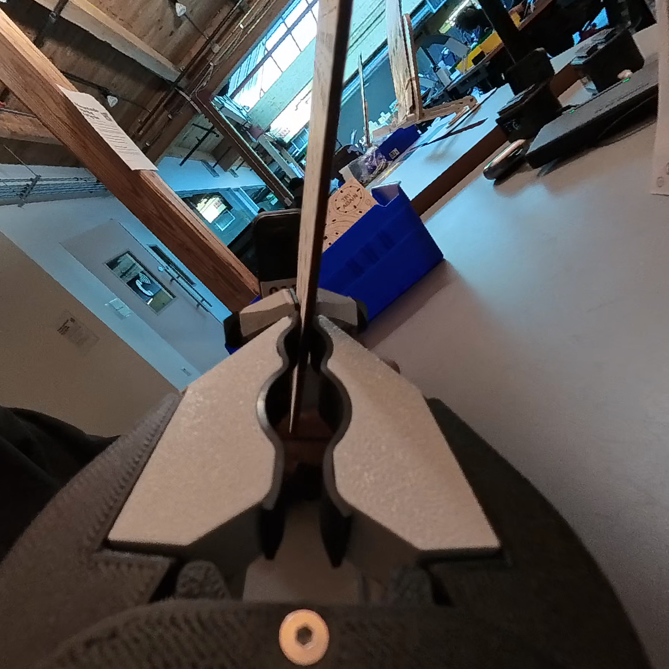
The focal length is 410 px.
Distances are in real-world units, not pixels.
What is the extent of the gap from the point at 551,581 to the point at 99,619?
0.063m

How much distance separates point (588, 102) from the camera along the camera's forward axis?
1.527 ft

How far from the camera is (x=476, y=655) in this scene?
48mm

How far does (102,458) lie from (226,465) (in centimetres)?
2.4

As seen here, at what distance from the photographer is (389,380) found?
0.101 m

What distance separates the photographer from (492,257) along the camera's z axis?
406 mm

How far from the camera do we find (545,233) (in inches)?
14.56

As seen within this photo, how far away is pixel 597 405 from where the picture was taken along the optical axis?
0.198 meters

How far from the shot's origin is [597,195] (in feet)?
1.174

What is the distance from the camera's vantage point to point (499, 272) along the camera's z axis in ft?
1.225

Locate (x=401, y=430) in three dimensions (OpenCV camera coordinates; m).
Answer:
(0.014, 0.021, 0.085)

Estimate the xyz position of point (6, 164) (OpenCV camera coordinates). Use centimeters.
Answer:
(-356.2, -182.1, 430.8)

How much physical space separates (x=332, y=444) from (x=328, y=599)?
178 millimetres

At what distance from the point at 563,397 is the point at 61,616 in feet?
0.736

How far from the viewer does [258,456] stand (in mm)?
77

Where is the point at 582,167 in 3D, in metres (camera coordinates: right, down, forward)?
(0.237, -0.159, 0.425)
